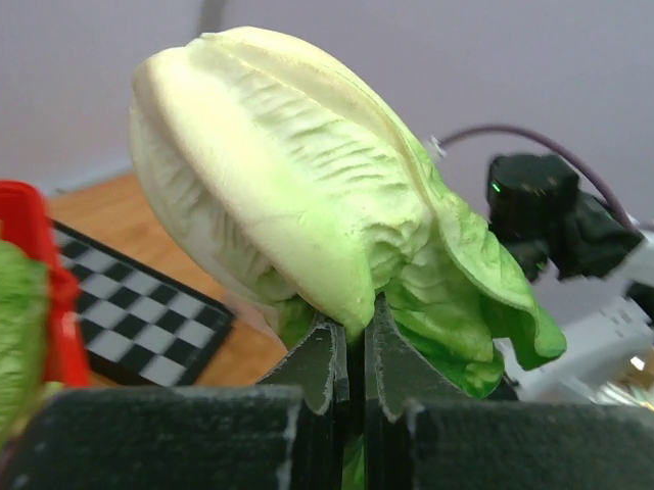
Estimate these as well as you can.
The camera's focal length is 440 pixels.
Query: Which sits closer to the camera, pixel (426, 22) or the lettuce at pixel (289, 195), in this frame? Format: JSON
Result: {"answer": "lettuce at pixel (289, 195)"}
Query: Measure pixel (625, 267) to the lettuce at pixel (289, 195), straight line. Answer in centimeters. Format: JSON
Result: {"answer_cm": 45.7}
Query: Checking: how far is pixel (337, 224) from my camera right now, in centimeters? Format: JSON
Result: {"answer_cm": 11.1}
Query: What depth does the camera see pixel (514, 155) at, in centimeters? Format: JSON
Result: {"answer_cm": 36.9}
